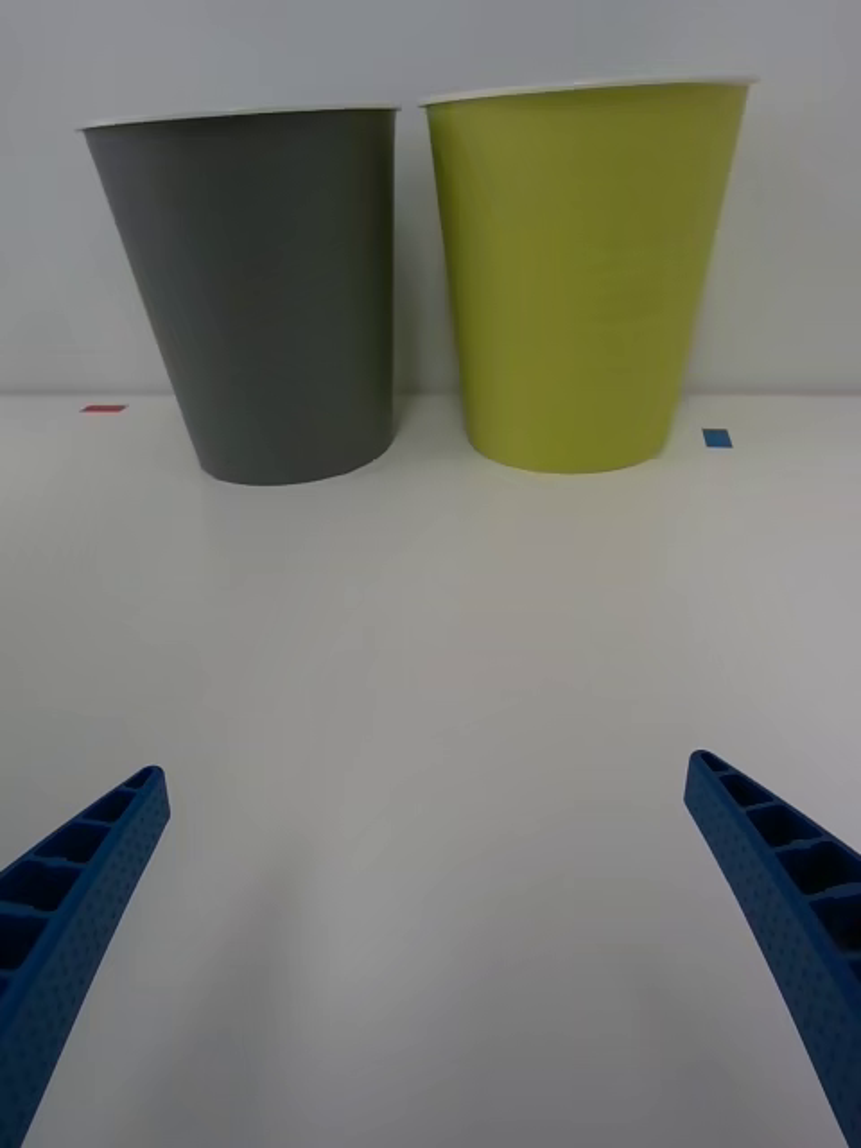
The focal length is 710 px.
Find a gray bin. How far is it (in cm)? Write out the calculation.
Pixel: (264, 280)
Edges: (239, 113), (256, 484)
Span in the image = √((256 − 239)² + (484 − 113)²) = 371 px
True span ≈ 22.9 cm
Distance from the camera = focal length × true span ÷ span in the image = 710 × 22.9 ÷ 371 = 43.8 cm
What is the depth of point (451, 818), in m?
0.257
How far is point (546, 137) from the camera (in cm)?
37.8
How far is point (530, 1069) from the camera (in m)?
0.187
